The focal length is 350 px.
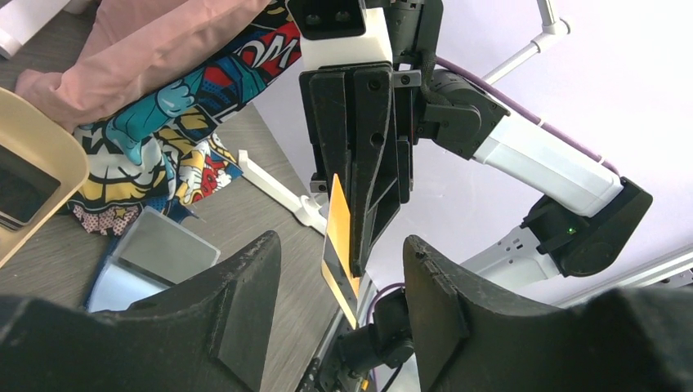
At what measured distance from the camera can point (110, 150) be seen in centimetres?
32.6

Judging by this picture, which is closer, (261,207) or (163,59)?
(163,59)

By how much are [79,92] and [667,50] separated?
2.880ft

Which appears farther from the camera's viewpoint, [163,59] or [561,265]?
[561,265]

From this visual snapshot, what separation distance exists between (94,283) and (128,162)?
0.119 m

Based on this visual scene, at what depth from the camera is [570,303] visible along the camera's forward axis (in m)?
0.752

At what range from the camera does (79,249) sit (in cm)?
29.6

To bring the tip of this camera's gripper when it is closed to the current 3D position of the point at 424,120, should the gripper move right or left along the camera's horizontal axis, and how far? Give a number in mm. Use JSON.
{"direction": "right", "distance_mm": 70}

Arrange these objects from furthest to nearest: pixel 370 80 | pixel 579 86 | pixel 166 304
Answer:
pixel 579 86 → pixel 370 80 → pixel 166 304

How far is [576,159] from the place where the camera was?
0.355 meters

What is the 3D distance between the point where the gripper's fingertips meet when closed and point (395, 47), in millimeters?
197

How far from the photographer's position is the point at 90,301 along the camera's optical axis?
27.3cm

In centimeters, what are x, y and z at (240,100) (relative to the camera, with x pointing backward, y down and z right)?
(-31.8, -8.8, -9.5)

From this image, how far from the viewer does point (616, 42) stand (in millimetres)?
639

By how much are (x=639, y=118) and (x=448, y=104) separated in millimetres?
594

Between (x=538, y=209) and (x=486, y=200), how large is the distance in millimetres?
332

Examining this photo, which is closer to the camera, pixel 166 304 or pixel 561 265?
pixel 166 304

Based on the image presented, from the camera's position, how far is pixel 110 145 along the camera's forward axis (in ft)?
1.055

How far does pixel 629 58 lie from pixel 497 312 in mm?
808

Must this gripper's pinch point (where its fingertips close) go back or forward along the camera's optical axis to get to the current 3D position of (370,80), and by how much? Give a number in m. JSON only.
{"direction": "forward", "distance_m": 0.062}

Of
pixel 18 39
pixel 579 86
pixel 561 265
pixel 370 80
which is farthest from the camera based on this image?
pixel 579 86

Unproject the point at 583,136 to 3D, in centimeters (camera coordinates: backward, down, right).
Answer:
(-68.9, -12.1, 46.6)

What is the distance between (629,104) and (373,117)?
0.694 metres

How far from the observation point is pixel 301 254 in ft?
2.074

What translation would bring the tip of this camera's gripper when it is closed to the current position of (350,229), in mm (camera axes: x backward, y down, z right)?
(-55, 0, 5)

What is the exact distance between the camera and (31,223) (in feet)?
0.880

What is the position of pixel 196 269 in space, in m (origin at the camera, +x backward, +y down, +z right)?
(-0.364, 0.074, -0.155)
